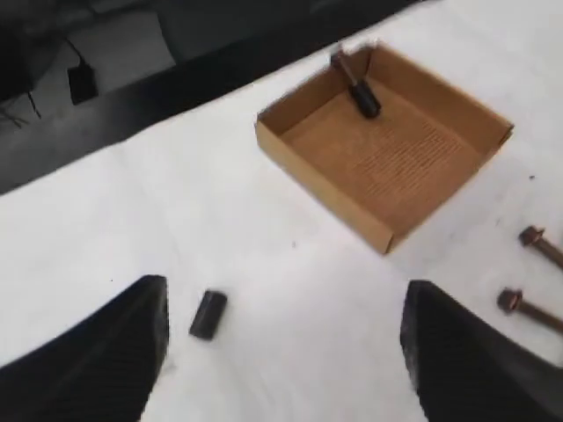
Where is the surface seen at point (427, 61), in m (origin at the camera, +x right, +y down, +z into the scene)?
(0.156, -0.140, 0.468)

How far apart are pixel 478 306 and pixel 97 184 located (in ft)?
1.078

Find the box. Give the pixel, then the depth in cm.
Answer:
[317,188], 35.4 cm

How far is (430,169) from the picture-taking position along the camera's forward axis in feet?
1.272

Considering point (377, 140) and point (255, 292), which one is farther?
point (377, 140)

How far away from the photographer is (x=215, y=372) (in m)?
0.302

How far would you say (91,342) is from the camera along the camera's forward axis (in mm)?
81

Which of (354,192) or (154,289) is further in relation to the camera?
(354,192)

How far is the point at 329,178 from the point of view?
386mm

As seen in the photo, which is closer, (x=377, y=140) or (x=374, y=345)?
(x=374, y=345)

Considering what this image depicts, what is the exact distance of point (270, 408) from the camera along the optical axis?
0.950 ft

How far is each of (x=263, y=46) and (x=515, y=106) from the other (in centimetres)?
27.0

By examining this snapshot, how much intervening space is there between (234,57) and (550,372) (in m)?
0.456

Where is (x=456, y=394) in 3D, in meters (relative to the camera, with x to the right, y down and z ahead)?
(0.035, 0.041, 0.089)

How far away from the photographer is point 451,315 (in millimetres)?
95

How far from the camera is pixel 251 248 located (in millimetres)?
351

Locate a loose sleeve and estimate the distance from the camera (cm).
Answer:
(208, 313), 30.9 cm

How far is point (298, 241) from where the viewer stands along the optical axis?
354 millimetres

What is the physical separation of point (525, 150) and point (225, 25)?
74.5cm
